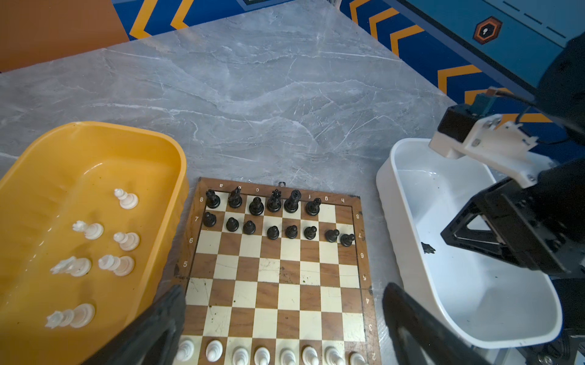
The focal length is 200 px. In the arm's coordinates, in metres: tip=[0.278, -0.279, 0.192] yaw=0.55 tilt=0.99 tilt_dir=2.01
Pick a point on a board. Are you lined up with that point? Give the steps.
Board: pixel (279, 294)
Spot straight below the gripper: (260, 301)
Gap right in the picture ≈ 0.021 m
Gap up in the picture ≈ 0.007 m
Picture right, in the arm's axes = (cos(yaw), sin(yaw)) = (cos(0.55), sin(0.55)) = (0.853, 0.523)
Picture up, in the arm's axes = (-sin(yaw), cos(yaw)) = (-0.523, 0.853)
Move = gap right × picture right + gap up × picture up = 0.021 × (0.853, 0.523) + 0.007 × (-0.523, 0.853) = (0.014, 0.017) m
Goal = tip + move = (0.278, -0.279) + (0.014, 0.017) = (0.292, -0.262) m
Length of the move = √(0.014² + 0.017²) = 0.022 m
Lined up (within 0.02 m)? 0.022 ≥ 0.02, so no
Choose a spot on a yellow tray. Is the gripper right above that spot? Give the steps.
Yellow tray: pixel (86, 158)
Spot straight below the gripper: (260, 301)
Gap right in the picture ≈ -0.236 m
Gap up in the picture ≈ 0.155 m
Picture right, in the arm's axes = (cos(yaw), sin(yaw)) = (cos(0.55), sin(0.55)) = (0.853, 0.523)
Picture up, in the arm's axes = (-sin(yaw), cos(yaw)) = (-0.523, 0.853)
Move = gap right × picture right + gap up × picture up = -0.236 × (0.853, 0.523) + 0.155 × (-0.523, 0.853) = (-0.282, 0.009) m
Goal = tip + move = (0.278, -0.279) + (-0.282, 0.009) = (-0.004, -0.270) m
Length of the move = √((-0.282)² + 0.009²) = 0.282 m
Lined up (within 0.02 m)? 0.282 ≥ 0.02, so no
